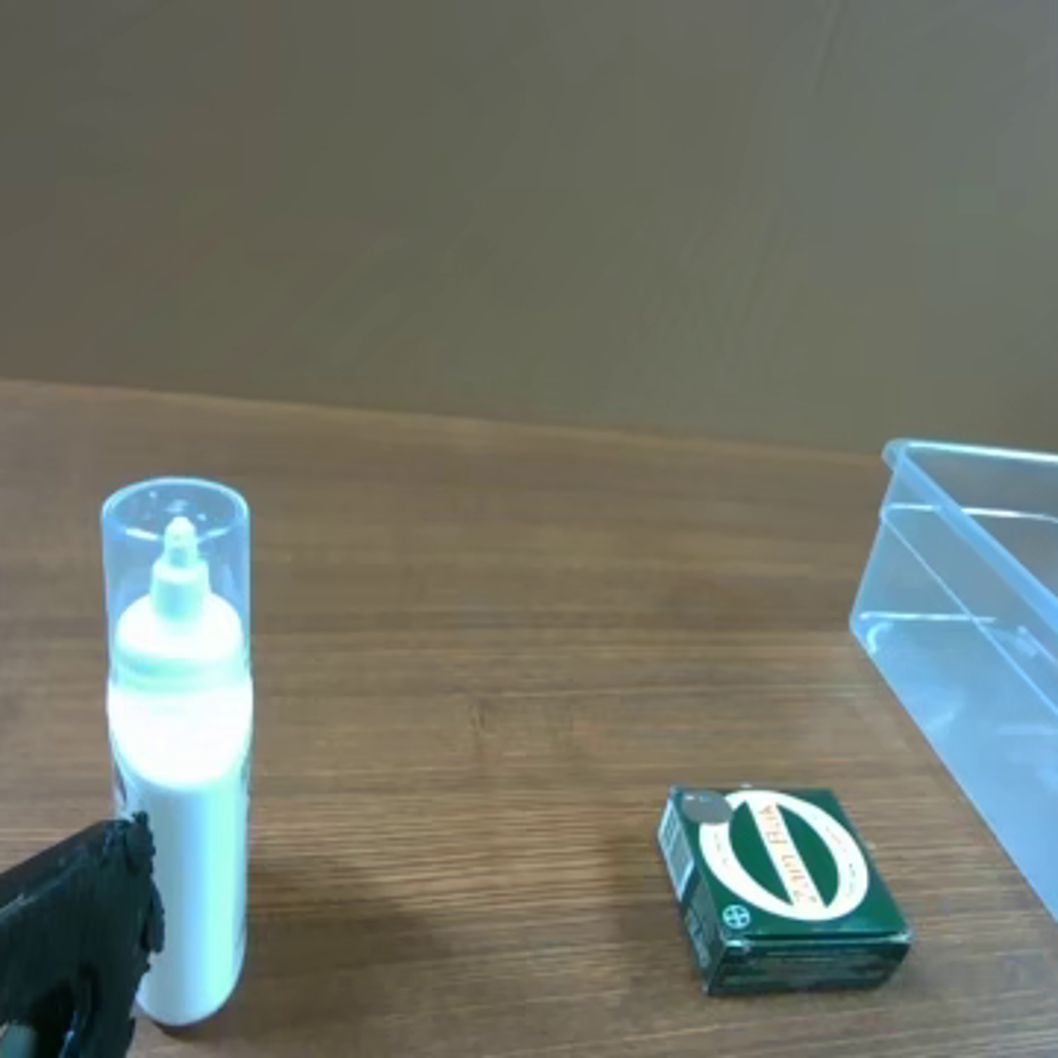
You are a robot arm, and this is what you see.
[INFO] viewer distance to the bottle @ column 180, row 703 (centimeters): 20.0
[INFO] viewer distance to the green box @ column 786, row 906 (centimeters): 28.8
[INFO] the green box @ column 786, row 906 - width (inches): 2.6
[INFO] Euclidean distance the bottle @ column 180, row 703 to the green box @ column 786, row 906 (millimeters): 185
